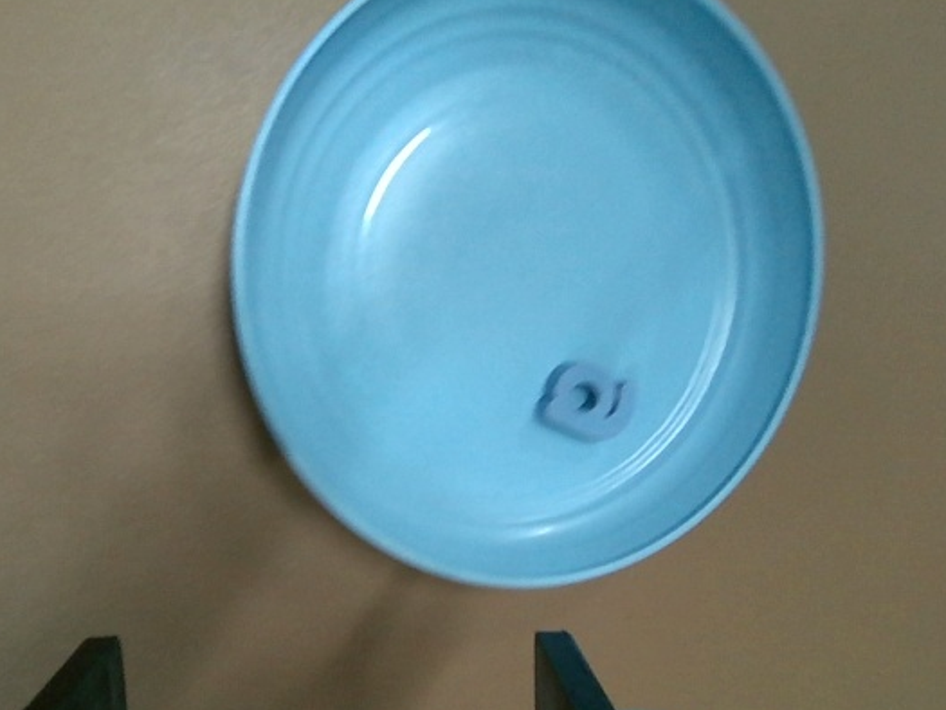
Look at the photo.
[INFO] TCP delta to the sky-blue plate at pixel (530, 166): 6 cm to the right / 12 cm up / 8 cm forward
